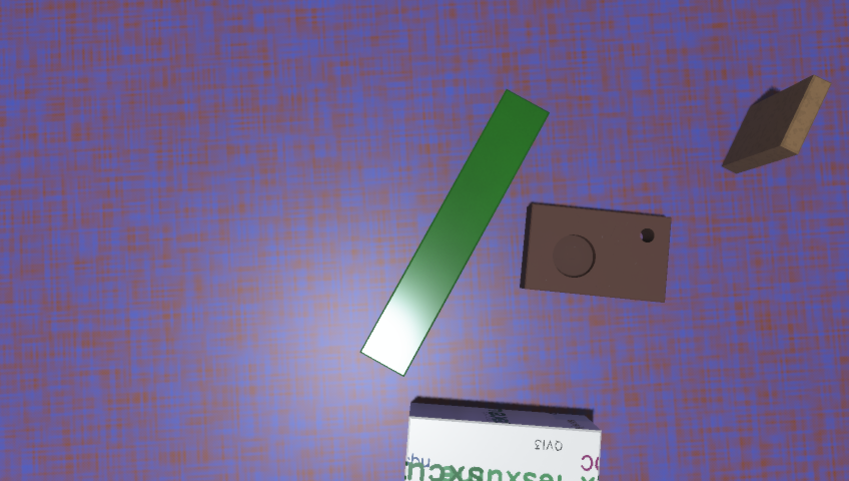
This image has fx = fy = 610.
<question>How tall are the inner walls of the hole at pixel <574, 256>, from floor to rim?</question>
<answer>0.5 cm</answer>
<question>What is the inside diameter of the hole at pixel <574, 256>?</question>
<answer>2.1 cm</answer>
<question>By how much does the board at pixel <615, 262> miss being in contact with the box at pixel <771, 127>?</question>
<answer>4.2 cm</answer>
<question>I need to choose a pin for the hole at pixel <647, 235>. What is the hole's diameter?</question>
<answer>0.7 cm</answer>
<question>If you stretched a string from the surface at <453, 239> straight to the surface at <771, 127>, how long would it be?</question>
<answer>15.2 cm</answer>
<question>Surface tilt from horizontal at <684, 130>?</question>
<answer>0°</answer>
